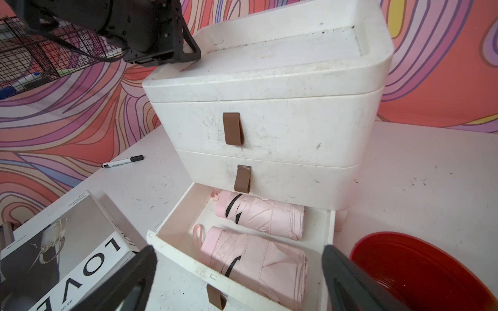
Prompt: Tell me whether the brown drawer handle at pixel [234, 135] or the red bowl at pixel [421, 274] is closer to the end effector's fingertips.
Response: closer: the brown drawer handle

